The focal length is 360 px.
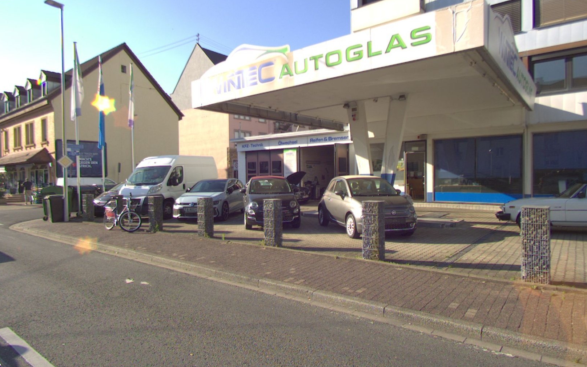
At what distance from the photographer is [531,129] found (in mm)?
14493

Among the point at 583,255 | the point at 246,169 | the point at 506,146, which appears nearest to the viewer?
the point at 583,255

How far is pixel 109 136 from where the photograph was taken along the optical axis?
2986 centimetres

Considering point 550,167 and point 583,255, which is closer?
point 583,255

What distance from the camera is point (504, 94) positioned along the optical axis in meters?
12.2

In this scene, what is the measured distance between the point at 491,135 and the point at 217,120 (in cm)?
3185

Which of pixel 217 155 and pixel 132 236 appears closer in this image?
pixel 132 236

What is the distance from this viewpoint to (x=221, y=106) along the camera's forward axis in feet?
38.5

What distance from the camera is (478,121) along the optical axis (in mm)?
14952

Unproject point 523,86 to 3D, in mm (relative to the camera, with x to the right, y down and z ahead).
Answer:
(6530, -2696, 10631)

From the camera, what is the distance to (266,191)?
1273cm

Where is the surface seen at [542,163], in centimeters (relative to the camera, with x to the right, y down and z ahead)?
(954, -76, 1440)

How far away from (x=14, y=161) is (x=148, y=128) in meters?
10.8

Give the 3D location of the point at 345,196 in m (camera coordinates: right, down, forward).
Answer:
(1.32, 0.31, 9.40)

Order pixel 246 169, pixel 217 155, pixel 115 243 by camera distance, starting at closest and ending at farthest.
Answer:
pixel 115 243 → pixel 246 169 → pixel 217 155

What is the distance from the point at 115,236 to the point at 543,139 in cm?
1551

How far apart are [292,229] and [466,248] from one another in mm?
4525

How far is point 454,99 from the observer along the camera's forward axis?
1269 cm

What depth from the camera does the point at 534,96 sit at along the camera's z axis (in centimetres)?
1379

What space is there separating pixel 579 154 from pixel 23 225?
2162 cm

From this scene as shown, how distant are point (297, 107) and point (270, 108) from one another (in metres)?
1.02

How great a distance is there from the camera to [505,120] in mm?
14437

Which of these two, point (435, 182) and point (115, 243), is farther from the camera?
point (435, 182)
